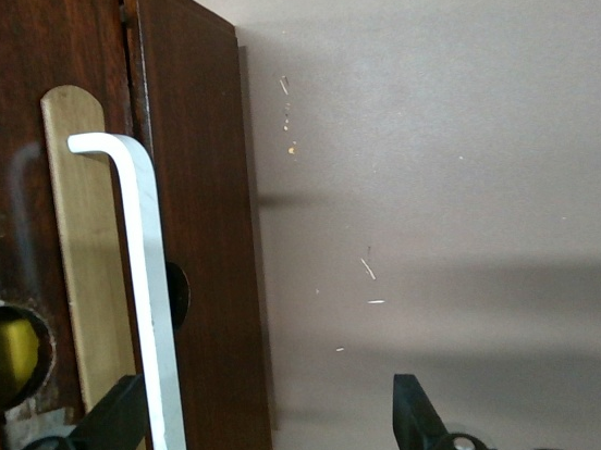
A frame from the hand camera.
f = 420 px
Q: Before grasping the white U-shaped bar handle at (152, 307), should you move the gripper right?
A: No.
